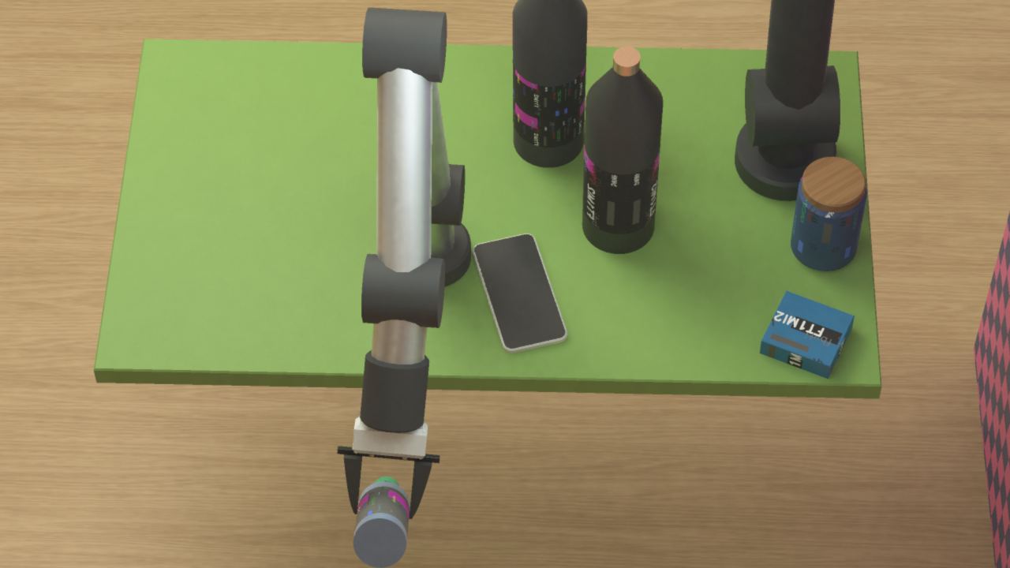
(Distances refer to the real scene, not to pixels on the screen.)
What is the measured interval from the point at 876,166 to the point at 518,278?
114.4cm

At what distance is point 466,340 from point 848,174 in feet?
1.592

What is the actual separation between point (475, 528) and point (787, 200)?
795 mm

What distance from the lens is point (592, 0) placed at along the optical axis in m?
4.125

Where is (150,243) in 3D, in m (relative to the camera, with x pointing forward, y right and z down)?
(2.985, -0.428, -0.049)

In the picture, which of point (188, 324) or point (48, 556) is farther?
point (48, 556)

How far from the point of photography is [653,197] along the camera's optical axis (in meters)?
2.918

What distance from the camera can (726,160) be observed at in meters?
3.053

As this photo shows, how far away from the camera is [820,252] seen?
291.9cm

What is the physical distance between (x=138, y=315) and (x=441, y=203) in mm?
395

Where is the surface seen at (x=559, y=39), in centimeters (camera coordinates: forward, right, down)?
(285.8, 6.2, -28.3)

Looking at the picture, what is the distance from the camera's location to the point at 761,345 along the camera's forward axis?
2.872m

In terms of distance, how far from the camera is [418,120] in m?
2.472

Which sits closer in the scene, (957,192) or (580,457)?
(580,457)

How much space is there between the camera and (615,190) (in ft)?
9.417

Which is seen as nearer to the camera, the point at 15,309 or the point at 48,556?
the point at 48,556

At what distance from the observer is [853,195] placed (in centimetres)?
285.6
